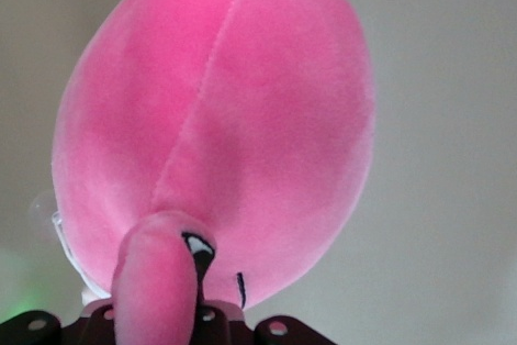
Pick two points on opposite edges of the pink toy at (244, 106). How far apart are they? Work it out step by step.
Physical size ≈ 15.4 cm
Opposite edges: (77, 263), (350, 7)
Apparent size = √((350 - 77)² + (263 - 7)²) = 374 px
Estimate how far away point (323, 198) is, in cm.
16.6
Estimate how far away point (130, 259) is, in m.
0.115
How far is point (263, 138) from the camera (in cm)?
15.3
